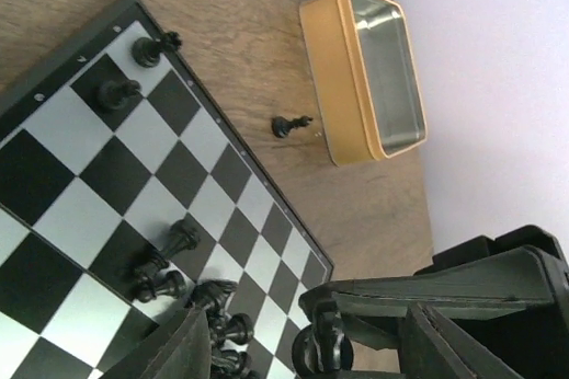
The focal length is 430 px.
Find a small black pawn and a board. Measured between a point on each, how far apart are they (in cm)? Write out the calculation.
Small black pawn: at (148, 50), depth ≈ 23.9 cm
Board: at (67, 185), depth ≈ 20.1 cm
Offset across the image ≈ 7.8 cm
Depth offset = 23.9 - 20.1 = 3.8 cm
Total distance = √(offset across the image² + depth offset²) = √(7.8² + 3.8²) = 8.7 cm
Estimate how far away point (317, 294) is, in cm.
11.4
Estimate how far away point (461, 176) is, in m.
0.749
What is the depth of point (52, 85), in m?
0.201
